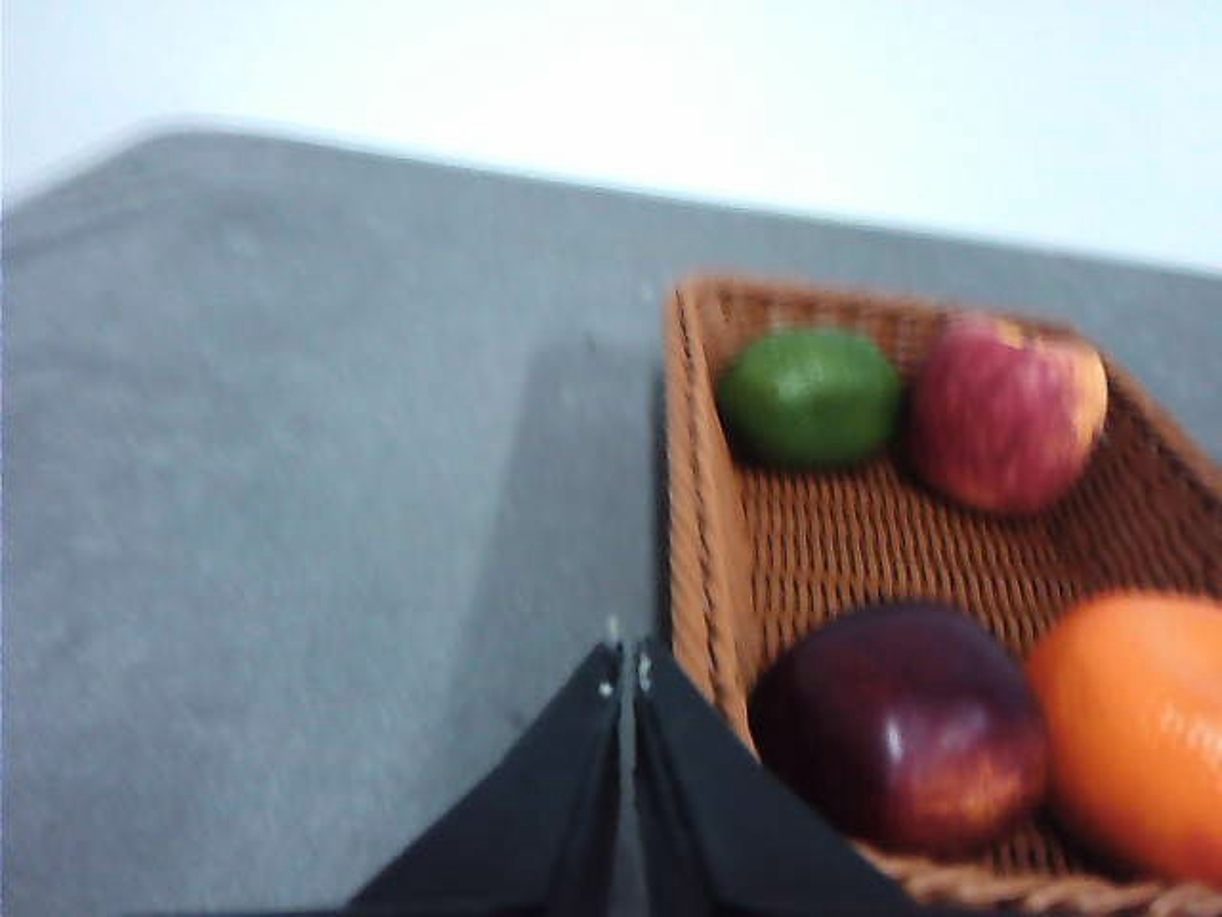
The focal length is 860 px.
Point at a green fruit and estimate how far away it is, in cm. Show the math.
Position in the image: (812, 396)
Opposite edges: (809, 325), (809, 469)
Apparent size = 469 − 325 = 144 px
Real size ≈ 5.9 cm
Depth = focal length × real size / apparent size = 860 × 5.9 / 144 = 35.2 cm
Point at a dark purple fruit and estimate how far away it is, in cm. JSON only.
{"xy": [898, 726], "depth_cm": 18.9}
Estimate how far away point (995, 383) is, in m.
0.325
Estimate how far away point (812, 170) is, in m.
0.704
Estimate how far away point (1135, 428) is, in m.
0.343
